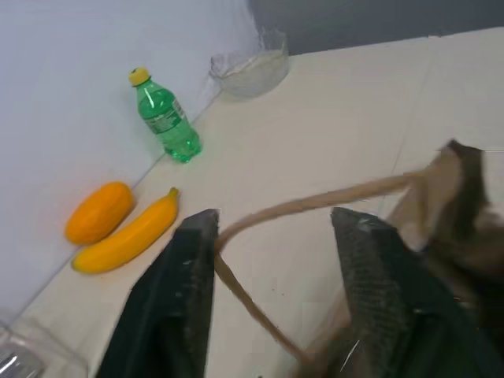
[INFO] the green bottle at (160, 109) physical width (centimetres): 5.7
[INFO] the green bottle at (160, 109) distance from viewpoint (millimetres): 464
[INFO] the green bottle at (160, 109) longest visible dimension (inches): 6.3
